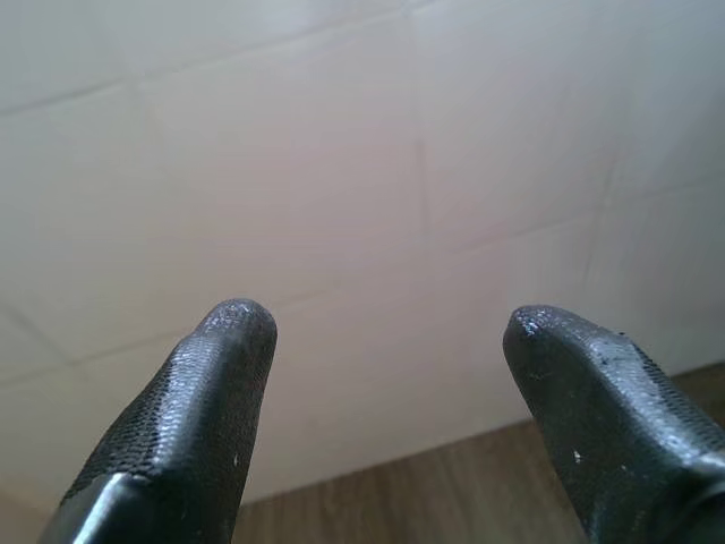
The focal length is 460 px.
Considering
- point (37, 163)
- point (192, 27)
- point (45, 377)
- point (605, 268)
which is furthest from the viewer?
point (605, 268)

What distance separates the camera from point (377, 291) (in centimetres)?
53.0

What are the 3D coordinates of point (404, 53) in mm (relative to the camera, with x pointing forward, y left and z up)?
(350, -29, 165)

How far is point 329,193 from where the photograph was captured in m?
0.42

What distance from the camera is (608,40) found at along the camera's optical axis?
0.38 m

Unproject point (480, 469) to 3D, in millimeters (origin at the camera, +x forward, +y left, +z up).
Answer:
(835, -208, -361)

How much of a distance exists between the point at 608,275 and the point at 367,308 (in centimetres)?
33.1

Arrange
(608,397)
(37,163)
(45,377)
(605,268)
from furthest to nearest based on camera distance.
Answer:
(605,268)
(45,377)
(37,163)
(608,397)

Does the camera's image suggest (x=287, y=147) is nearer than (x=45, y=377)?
Yes

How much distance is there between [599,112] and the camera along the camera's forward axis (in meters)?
0.43

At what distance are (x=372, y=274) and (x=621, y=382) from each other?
0.44 metres

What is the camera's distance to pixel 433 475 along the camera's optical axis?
33.12 inches

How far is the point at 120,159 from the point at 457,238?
1.071 feet

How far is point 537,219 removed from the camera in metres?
0.51

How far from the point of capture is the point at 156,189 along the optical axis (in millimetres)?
381

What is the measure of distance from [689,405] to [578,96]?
41.8cm

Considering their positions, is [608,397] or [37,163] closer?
[608,397]

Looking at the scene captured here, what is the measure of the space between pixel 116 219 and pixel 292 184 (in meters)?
0.15

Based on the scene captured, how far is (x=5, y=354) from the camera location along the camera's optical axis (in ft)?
1.55

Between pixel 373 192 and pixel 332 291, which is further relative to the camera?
pixel 332 291

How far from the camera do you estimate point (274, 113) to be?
35.9 cm

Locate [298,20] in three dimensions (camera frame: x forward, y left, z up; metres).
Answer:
(0.318, 0.047, 0.173)

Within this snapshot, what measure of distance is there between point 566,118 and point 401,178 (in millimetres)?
163
